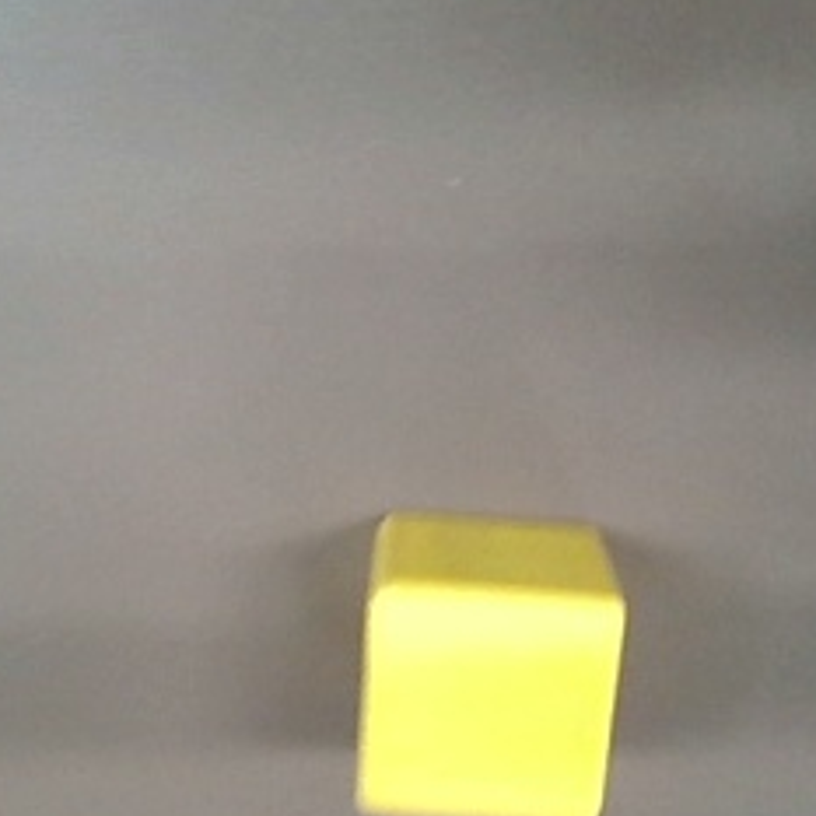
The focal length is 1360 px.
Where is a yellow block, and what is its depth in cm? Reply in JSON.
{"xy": [495, 618], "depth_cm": 26.6}
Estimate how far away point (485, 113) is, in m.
0.28
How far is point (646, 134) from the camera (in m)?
0.28
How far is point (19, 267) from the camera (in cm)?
29.9
